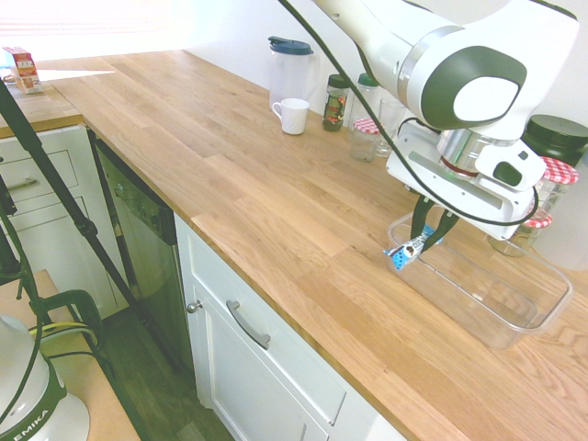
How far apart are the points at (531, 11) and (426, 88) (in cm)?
12.0
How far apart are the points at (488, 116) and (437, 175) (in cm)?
14.2
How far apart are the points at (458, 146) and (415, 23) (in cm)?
15.0
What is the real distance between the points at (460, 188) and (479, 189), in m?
0.023
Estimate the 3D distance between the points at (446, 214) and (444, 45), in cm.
25.0
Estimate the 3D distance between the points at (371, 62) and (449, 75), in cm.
12.3
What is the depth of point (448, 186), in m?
0.493
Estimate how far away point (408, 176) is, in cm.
53.4
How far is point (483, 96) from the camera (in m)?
0.348
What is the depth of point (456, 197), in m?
0.491
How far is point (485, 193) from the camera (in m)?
0.463
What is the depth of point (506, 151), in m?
0.421
